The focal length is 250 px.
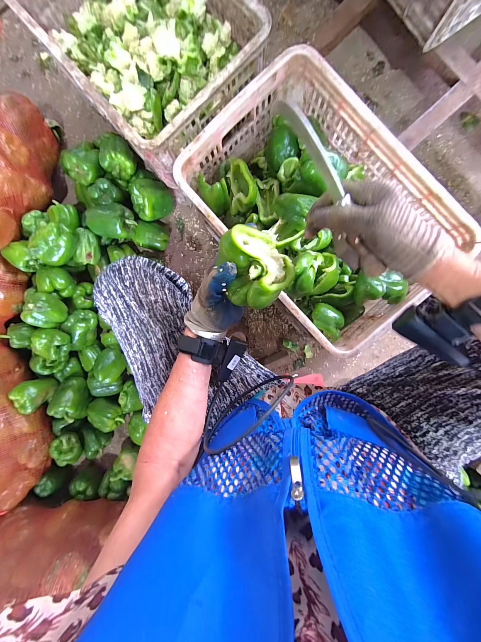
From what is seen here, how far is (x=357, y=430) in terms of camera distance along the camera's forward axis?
0.952 ft

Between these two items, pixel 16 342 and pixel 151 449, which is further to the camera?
pixel 16 342

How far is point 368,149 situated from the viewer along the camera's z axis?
19.62 inches

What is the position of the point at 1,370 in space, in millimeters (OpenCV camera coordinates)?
(-659, 136, 675)

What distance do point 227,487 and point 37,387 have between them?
693 mm

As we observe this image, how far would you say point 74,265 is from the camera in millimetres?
708

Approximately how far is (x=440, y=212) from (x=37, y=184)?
3.202 feet

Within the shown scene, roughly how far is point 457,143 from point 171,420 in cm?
101.7

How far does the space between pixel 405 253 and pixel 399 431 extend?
23.6cm

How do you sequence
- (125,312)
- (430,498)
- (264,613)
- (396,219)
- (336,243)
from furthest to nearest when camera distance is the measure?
(125,312), (336,243), (396,219), (430,498), (264,613)

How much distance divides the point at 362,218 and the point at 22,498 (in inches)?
41.32

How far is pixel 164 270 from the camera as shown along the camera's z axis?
45.1 centimetres

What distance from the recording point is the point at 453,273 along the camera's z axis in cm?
22.5

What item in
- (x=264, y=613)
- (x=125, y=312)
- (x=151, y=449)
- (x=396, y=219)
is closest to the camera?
(x=264, y=613)

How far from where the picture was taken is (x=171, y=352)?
1.305 ft

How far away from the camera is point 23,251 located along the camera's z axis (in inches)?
25.00

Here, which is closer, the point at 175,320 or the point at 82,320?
the point at 175,320

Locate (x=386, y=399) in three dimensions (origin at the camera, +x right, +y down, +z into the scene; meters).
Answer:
(0.205, 0.110, 0.344)

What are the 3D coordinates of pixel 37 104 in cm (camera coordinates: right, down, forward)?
(-65.7, -70.2, 79.5)

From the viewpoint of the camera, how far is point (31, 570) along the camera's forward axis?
59.4 centimetres

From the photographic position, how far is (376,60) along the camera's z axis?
707 millimetres

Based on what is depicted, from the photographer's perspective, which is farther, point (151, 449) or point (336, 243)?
point (151, 449)

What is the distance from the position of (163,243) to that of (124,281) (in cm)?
38.9
